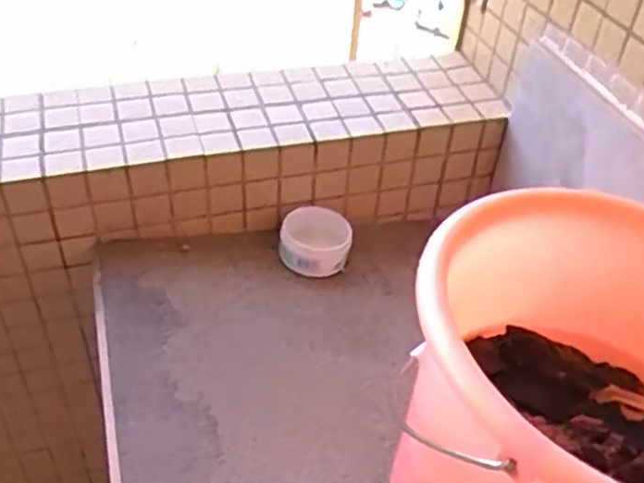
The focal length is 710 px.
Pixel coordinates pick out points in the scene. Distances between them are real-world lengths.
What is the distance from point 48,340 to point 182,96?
0.42 metres

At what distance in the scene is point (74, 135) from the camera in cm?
95.4

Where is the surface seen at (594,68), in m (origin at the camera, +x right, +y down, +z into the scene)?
(0.330, -0.209, 0.866)

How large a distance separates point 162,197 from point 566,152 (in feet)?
1.75

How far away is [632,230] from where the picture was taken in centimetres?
66.6

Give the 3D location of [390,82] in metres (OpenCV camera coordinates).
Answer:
(0.104, -0.244, 1.096)

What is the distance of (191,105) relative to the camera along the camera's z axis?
3.292ft

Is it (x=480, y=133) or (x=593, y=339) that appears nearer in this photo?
(x=593, y=339)

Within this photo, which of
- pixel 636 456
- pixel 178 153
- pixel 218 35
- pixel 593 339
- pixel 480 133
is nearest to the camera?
pixel 636 456

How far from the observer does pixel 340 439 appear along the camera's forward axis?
0.80m

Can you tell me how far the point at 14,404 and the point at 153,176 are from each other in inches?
19.46

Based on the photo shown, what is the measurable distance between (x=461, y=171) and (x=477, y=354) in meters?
0.42

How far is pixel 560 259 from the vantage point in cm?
69.9

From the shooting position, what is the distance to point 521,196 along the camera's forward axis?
641 mm

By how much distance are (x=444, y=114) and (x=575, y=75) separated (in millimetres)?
195

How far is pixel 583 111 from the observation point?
0.88 meters

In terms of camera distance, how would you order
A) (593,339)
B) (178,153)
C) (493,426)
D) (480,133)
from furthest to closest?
(480,133), (178,153), (593,339), (493,426)

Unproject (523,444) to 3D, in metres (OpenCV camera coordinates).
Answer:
(0.128, 0.129, 0.456)

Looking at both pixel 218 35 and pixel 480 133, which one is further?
pixel 218 35

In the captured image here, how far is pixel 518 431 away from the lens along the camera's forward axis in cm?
46.0

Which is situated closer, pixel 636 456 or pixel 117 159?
pixel 636 456

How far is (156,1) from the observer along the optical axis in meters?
1.36

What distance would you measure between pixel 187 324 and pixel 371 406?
0.25m
